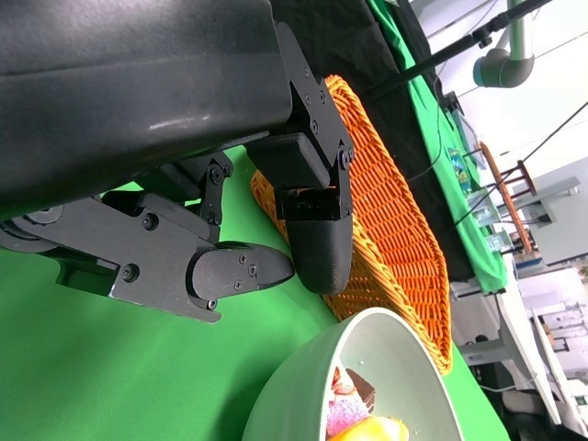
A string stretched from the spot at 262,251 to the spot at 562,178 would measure 1657 mm.
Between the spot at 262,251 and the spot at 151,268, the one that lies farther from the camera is the spot at 262,251.
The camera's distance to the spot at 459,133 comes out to 1434 mm.
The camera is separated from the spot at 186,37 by 62 mm.
